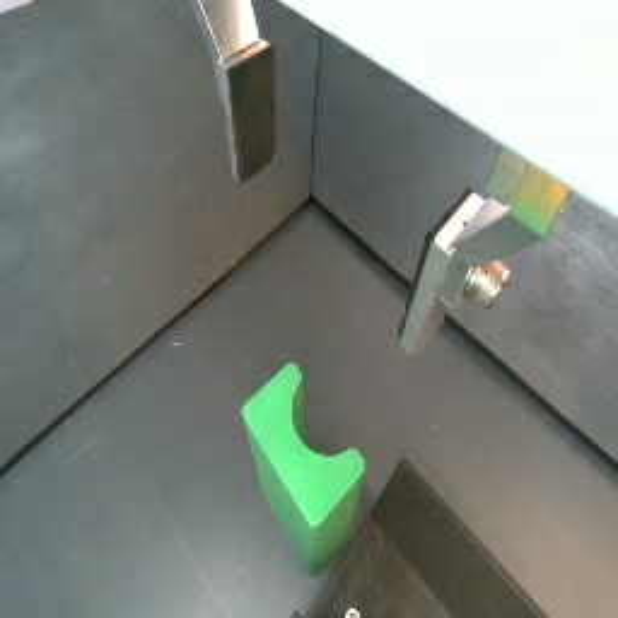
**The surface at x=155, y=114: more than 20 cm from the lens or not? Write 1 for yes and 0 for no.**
1

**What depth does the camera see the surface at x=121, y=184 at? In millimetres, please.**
313

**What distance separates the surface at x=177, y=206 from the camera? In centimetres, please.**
33.7

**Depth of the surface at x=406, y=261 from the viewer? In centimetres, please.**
35.6

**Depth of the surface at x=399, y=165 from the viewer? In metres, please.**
0.341

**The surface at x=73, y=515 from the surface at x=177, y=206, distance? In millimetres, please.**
201

